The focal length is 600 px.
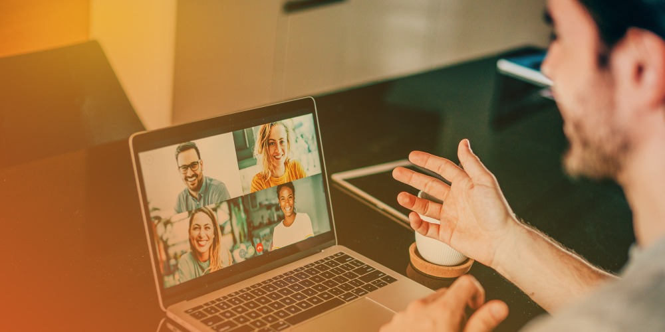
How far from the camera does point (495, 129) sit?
89.1 inches

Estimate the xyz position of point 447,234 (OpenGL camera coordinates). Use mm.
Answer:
(208, -125, -1080)

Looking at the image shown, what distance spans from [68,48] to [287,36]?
6.45ft

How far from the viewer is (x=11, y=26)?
2191mm

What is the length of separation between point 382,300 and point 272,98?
255 cm

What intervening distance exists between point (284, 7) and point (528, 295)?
252 cm

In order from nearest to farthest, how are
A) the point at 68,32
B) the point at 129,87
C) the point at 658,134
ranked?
the point at 658,134
the point at 68,32
the point at 129,87

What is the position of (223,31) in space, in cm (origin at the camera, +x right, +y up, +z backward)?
(-57, 70, -310)

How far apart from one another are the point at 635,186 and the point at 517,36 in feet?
13.5

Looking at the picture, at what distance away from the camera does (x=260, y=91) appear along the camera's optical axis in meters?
3.38

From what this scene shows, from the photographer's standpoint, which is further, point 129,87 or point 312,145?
point 129,87

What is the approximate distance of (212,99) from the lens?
3195 mm

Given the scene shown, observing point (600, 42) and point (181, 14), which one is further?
point (181, 14)

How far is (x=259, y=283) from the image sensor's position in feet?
3.25

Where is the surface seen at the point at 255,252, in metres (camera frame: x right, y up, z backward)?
(-0.13, -0.15, -1.01)

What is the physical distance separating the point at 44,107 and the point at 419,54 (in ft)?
10.5

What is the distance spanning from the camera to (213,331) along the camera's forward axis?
863 mm

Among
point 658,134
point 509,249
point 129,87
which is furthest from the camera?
point 129,87

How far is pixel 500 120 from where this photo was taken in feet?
7.78

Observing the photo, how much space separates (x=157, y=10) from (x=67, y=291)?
2.17 m

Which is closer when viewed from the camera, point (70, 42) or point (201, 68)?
point (70, 42)

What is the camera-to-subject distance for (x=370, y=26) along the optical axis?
374 centimetres

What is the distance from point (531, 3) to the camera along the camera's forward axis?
4.57 metres
